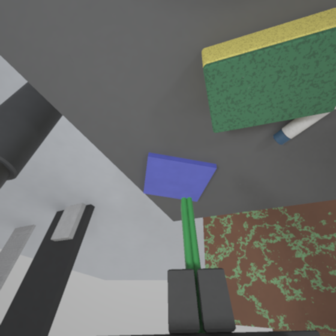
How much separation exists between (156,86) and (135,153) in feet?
0.366

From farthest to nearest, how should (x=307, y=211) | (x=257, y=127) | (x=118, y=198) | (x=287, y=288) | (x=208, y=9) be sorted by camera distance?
1. (x=118, y=198)
2. (x=307, y=211)
3. (x=287, y=288)
4. (x=257, y=127)
5. (x=208, y=9)

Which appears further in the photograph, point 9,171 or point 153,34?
point 9,171

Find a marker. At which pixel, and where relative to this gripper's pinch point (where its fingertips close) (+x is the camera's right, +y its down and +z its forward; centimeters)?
(296,128), offset (12.9, -7.2, 6.4)

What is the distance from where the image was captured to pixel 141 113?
0.226m

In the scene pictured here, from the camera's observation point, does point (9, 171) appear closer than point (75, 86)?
No

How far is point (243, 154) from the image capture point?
0.876ft

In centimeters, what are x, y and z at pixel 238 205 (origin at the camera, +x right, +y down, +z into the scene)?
(14.1, 7.6, 37.6)

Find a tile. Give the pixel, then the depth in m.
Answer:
(176, 176), 0.305 m

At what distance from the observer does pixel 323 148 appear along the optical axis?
9.70 inches

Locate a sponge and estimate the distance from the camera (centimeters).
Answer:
[273, 74], 14.2 centimeters

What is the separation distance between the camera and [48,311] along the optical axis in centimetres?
124.9

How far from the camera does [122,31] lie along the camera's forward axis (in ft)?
0.537

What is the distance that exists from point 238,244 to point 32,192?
1808 mm

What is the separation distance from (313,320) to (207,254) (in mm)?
296

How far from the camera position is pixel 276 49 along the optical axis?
130 millimetres

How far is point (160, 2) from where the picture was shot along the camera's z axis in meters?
0.147

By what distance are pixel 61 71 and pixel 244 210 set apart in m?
0.385

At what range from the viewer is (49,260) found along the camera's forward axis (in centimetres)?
154.6

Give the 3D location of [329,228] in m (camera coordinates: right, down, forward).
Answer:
(0.465, 0.173, 0.536)
